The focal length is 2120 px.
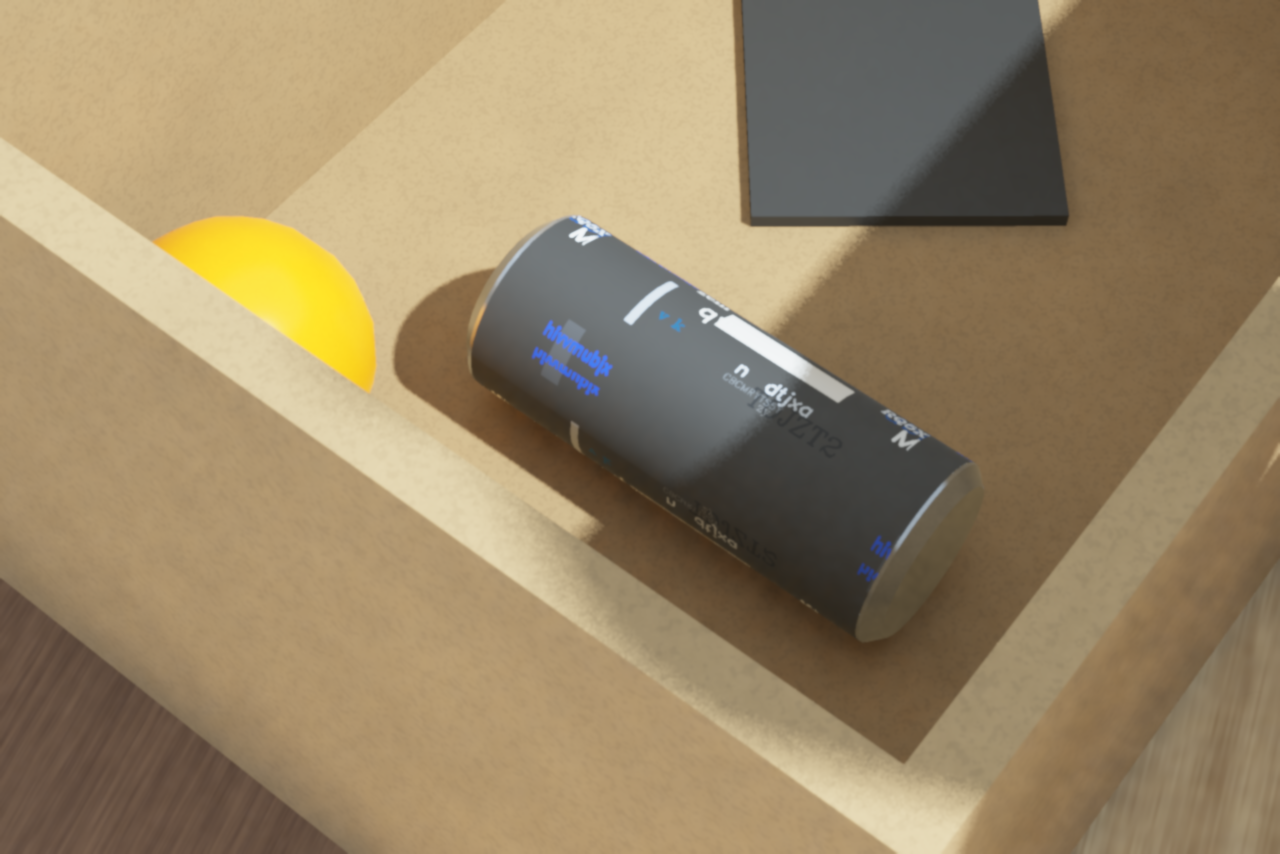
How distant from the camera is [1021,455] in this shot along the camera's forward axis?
0.577 metres

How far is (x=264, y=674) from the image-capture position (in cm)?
44.8

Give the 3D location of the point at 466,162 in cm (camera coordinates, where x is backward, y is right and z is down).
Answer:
(-63.1, -5.2, -7.9)

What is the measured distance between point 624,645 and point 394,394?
0.958ft

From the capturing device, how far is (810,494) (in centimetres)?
51.3

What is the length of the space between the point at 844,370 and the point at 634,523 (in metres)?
0.076

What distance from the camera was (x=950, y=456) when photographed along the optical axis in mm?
521

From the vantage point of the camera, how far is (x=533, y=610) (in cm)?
31.5

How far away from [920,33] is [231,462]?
35.5cm

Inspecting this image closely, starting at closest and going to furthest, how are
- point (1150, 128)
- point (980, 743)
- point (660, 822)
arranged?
point (980, 743), point (660, 822), point (1150, 128)

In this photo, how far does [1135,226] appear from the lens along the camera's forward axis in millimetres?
618

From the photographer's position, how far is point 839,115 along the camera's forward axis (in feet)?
2.081

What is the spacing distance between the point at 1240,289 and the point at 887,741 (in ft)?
0.584

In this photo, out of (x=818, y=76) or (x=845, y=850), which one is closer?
(x=845, y=850)

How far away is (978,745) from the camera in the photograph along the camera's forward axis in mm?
297

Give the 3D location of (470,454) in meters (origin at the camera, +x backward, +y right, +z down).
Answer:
(-0.576, -0.046, 0.007)

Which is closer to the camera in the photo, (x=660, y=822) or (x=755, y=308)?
(x=660, y=822)

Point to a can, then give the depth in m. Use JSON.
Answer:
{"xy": [724, 425], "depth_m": 0.522}
